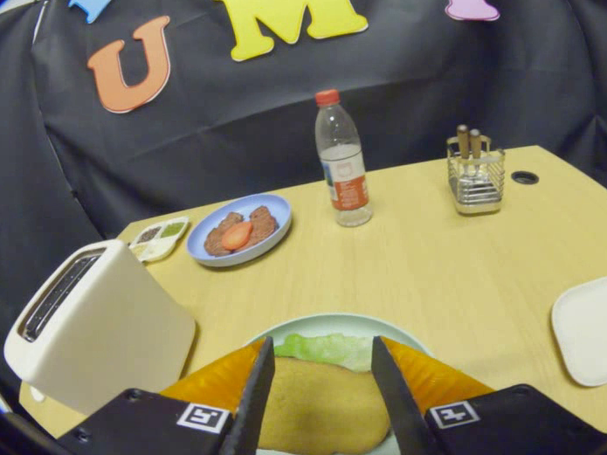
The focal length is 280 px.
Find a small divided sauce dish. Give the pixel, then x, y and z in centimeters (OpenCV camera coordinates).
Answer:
(159, 239), at (-32.5, 3.4, 57.5)

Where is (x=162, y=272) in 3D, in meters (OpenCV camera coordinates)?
(-0.266, 0.100, 0.478)

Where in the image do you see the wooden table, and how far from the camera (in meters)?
(456, 272), 0.297 meters

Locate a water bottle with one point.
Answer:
[342, 159]

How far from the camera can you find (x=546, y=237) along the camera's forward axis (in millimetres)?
281

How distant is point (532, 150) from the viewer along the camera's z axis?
1.613 feet

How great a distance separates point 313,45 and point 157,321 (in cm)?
72.2

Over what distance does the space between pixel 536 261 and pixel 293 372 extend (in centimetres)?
31.6

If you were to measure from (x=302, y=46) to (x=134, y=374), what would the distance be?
0.785 metres

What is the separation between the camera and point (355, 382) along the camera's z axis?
0.660 ft

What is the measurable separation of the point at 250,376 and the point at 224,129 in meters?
0.723

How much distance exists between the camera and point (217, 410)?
7.2 centimetres

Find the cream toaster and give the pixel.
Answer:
(98,325)

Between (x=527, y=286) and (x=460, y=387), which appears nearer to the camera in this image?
(x=460, y=387)

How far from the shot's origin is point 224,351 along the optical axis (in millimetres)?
284

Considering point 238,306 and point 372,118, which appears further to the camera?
point 372,118

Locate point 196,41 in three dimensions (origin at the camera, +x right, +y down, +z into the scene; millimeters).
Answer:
(-305, -570, 556)

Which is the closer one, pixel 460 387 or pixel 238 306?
pixel 460 387

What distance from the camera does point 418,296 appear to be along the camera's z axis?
0.286 m

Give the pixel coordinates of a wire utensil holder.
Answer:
(475,176)

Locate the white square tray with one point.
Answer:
[604,329]

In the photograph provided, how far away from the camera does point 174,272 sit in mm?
473

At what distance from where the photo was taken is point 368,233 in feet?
1.409
